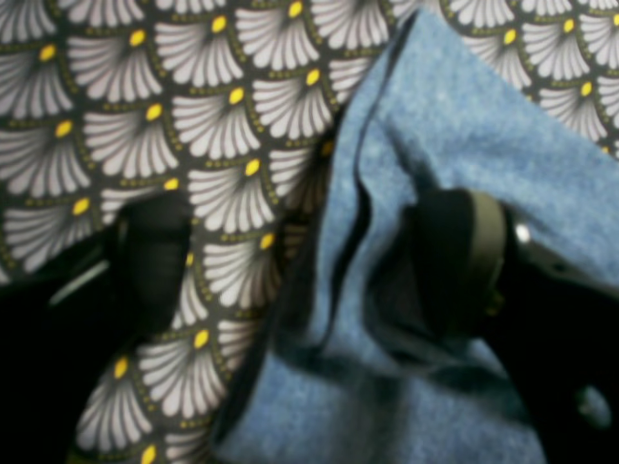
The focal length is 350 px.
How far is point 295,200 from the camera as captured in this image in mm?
123

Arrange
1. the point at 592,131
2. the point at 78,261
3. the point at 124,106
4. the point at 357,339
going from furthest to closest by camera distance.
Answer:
the point at 592,131 > the point at 124,106 > the point at 357,339 > the point at 78,261

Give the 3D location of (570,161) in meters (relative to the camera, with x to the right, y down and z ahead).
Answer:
(0.083, -0.022, 0.111)

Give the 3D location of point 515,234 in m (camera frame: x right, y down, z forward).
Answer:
(0.042, 0.001, 0.071)

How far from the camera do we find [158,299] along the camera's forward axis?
3.23 inches

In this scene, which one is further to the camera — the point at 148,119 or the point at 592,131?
the point at 592,131

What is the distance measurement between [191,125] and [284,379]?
90mm

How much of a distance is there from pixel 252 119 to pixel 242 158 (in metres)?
0.015

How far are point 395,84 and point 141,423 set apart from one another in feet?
0.471

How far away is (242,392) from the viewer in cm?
11.4

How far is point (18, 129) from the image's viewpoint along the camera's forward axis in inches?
4.43

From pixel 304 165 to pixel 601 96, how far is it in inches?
5.06

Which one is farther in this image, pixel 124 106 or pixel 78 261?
pixel 124 106

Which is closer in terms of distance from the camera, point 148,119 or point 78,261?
point 78,261

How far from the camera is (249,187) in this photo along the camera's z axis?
0.399 feet

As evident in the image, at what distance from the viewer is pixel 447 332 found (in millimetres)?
80

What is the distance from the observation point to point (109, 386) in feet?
0.362

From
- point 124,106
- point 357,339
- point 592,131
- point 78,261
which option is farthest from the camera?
point 592,131

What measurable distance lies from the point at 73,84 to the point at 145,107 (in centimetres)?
2.4

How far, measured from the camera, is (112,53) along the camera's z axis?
11.9 cm

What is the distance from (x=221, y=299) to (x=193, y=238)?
0.075ft

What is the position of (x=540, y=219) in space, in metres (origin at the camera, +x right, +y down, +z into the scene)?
(0.072, -0.004, 0.110)

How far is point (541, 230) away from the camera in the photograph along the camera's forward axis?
4.34 inches
